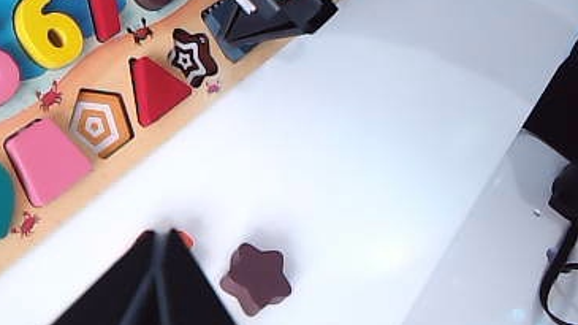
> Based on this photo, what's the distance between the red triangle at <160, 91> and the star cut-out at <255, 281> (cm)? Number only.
11.7
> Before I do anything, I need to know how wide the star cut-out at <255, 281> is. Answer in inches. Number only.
1.4
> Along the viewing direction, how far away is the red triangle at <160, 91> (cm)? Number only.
40.3
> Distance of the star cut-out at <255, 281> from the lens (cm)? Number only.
36.7
